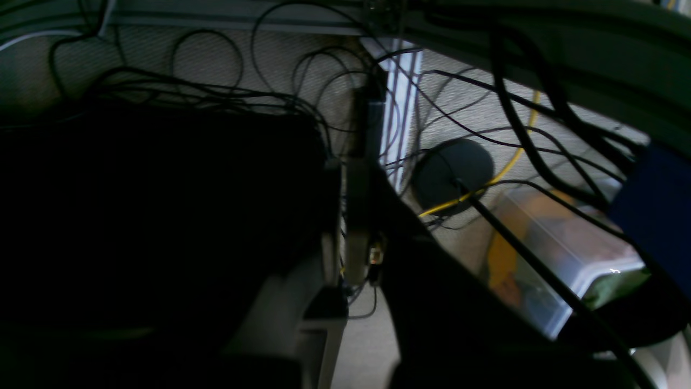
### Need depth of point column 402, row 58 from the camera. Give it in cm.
approximately 55 cm

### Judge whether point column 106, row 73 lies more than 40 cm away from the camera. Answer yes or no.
yes

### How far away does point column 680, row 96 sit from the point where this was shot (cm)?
approximately 13 cm

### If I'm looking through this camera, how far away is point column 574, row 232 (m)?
approximately 0.70 m

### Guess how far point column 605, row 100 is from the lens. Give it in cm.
approximately 16 cm

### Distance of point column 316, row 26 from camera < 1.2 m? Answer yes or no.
yes

